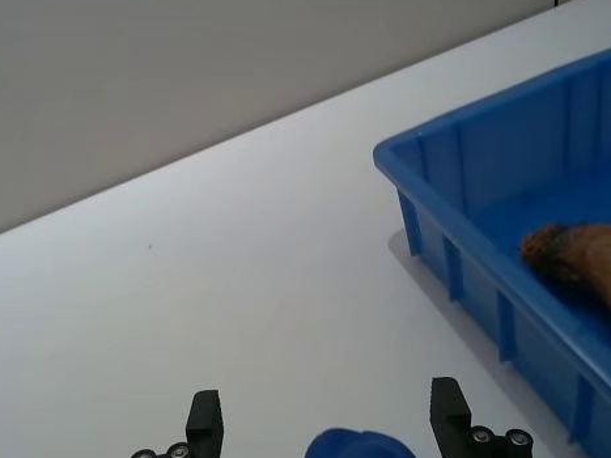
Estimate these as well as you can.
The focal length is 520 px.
The point at (466, 428) has a depth from the camera of 6 in.
Relative to the camera, the point at (554, 140) sits at a depth of 12 in.
As the crow flies, the point at (554, 140) to the point at (418, 412) is 7 in.
In this photo, of the point at (281, 361) and the point at (165, 207), the one closer to the camera is the point at (281, 361).
Along the camera's viewing axis, the point at (418, 412) is 9 in out.
Relative to the camera, the point at (302, 401) sits at a depth of 10 in.
Judging by eye, the point at (155, 355) is 12 in from the camera.
